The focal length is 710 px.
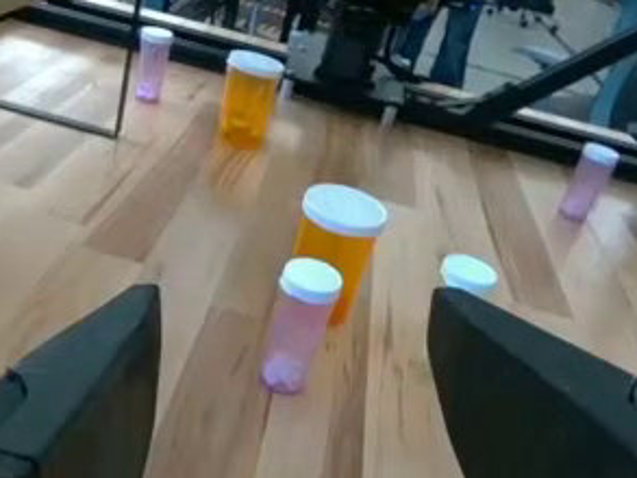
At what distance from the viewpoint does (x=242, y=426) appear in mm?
314

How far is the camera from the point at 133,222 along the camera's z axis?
43.1 cm

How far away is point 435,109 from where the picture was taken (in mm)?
726

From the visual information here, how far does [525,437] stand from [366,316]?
1.086 feet

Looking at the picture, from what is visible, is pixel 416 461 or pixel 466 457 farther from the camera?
pixel 416 461

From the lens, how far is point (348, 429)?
0.331m

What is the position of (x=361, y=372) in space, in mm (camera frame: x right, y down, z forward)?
(21, 68, 367)

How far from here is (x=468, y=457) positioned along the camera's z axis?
9.7cm

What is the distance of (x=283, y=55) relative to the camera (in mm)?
784

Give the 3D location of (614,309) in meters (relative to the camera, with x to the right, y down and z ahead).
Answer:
(0.196, 0.047, 0.497)

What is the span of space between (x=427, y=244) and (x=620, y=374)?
430 mm

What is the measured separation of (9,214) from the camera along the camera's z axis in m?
0.401

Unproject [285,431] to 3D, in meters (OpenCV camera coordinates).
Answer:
(-0.015, 0.085, 0.319)

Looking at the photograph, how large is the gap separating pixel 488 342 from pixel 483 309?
0.033 ft

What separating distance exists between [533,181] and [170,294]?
16.36 inches

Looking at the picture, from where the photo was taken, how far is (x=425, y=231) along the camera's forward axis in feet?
1.722

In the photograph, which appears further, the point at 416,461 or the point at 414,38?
the point at 414,38

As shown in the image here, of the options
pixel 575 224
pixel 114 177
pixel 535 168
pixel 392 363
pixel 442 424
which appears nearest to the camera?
pixel 442 424

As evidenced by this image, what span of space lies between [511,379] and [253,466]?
0.232 m

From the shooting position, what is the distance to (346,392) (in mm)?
351

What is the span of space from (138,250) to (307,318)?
0.451ft

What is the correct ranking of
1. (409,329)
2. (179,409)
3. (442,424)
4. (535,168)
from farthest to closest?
(535,168) → (409,329) → (442,424) → (179,409)

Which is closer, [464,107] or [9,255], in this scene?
[9,255]
